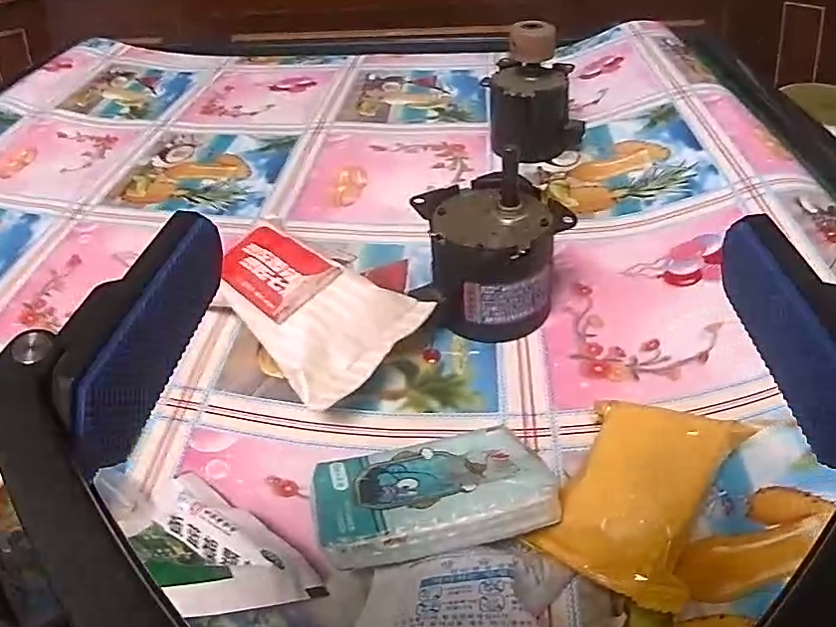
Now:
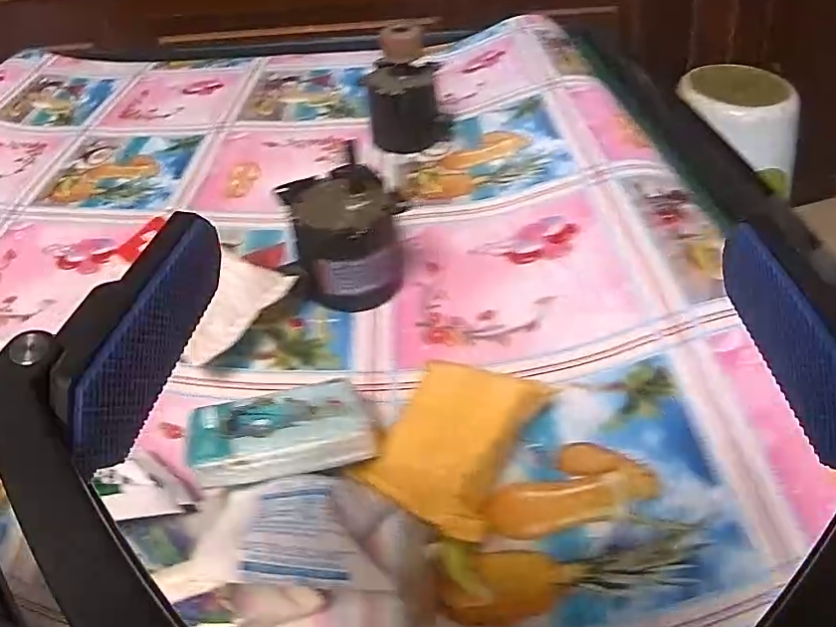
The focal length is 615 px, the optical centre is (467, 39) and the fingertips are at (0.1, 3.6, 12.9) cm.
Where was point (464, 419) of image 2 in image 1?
[654, 470]
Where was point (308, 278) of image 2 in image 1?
[447, 303]
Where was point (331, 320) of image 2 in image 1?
[472, 353]
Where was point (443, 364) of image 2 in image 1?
[620, 406]
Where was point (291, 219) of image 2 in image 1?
[421, 233]
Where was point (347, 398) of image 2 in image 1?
[513, 451]
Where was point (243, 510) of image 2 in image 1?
[399, 598]
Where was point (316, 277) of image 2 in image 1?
[459, 302]
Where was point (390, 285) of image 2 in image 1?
[541, 311]
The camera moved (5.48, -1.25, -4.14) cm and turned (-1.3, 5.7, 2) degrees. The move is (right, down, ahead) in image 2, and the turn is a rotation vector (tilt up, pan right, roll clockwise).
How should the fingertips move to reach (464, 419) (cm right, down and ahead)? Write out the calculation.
Same point in image 1: (654, 470)
Lens distortion: too large to triangulate
Estimated depth ≈ 21.1 cm
Right of the camera ≈ -0.1 cm
Down from the camera ≈ 15.1 cm
Offset = (right, down, depth) − fingertips = (-0.1, 15.1, 21.1) − (0.1, 3.6, 12.9) = (-0.2, 11.5, 8.2) cm
Would the fingertips close on that exact spot? no
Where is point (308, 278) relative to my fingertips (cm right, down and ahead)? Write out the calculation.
Same point in image 1: (447, 303)
Lens distortion: too large to triangulate
Estimated depth ≈ 31.0 cm
Right of the camera ≈ -8.7 cm
Down from the camera ≈ 13.0 cm
Offset = (right, down, depth) − fingertips = (-8.7, 13.0, 31.0) − (0.1, 3.6, 12.9) = (-8.8, 9.4, 18.1) cm
Would the fingertips close on that exact spot? no
